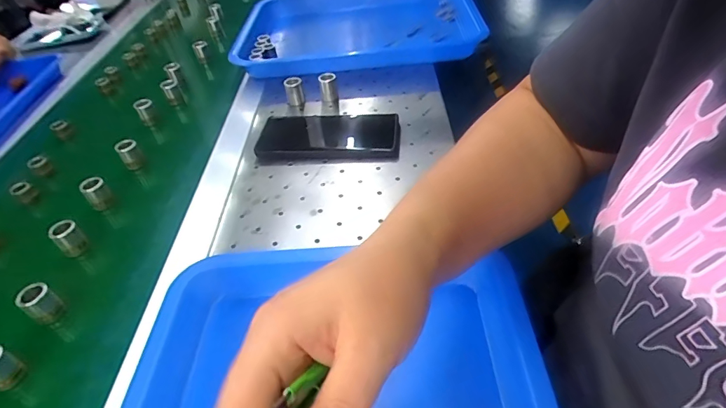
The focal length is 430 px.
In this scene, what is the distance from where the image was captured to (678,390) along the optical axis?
0.619ft

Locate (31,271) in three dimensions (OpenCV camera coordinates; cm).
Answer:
(-34.5, 7.0, 45.0)

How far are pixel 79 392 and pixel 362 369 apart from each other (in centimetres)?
28.5

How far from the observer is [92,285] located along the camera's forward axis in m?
0.419

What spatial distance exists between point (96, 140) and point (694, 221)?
0.701 meters

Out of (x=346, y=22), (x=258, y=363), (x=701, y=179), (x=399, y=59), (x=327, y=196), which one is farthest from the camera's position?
(x=346, y=22)

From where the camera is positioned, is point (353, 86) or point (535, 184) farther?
point (353, 86)

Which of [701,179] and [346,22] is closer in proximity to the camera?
[701,179]

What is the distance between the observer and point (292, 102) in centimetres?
58.2

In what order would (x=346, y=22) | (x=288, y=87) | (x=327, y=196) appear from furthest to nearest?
(x=346, y=22) → (x=288, y=87) → (x=327, y=196)

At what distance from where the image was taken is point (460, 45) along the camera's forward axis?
59.9 cm

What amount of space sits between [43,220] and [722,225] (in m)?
0.625

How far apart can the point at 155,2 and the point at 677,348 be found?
129.5 centimetres

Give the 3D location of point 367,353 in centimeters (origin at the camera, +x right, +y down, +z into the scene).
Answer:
(0.2, 5.6, 16.3)

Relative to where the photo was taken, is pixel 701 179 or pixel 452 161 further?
pixel 452 161

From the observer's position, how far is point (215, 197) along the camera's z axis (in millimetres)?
626

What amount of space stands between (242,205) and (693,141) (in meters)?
0.368

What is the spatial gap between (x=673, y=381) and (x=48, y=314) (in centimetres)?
44.1

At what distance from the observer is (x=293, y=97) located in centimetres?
57.6

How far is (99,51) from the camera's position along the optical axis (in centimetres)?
98.6

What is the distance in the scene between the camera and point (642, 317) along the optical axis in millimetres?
206

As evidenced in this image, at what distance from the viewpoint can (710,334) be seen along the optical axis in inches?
7.02

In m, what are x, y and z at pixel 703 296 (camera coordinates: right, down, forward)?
(0.142, 0.039, 0.181)
